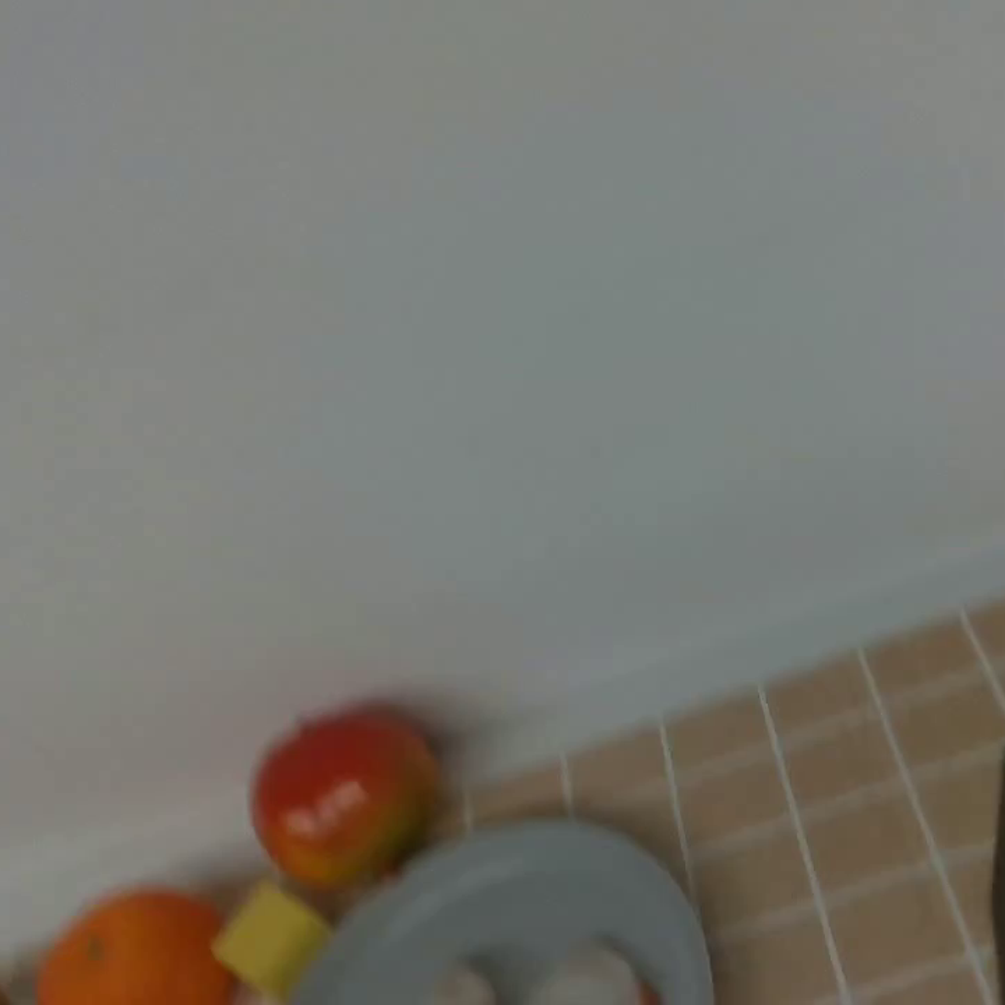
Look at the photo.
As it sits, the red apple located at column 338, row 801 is 7 centimeters tall.
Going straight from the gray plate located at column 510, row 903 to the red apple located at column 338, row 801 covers 8 centimeters.
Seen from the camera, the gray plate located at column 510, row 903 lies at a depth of 53 centimeters.
